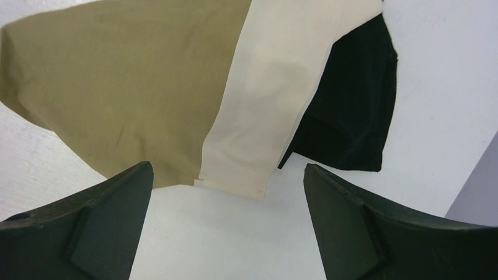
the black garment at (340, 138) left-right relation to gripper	Right
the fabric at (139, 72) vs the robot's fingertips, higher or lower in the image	Higher
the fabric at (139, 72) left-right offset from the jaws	Left 7.2 centimeters
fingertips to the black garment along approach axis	7.8 centimeters
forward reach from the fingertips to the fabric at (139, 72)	9.5 centimeters
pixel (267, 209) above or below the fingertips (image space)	Below
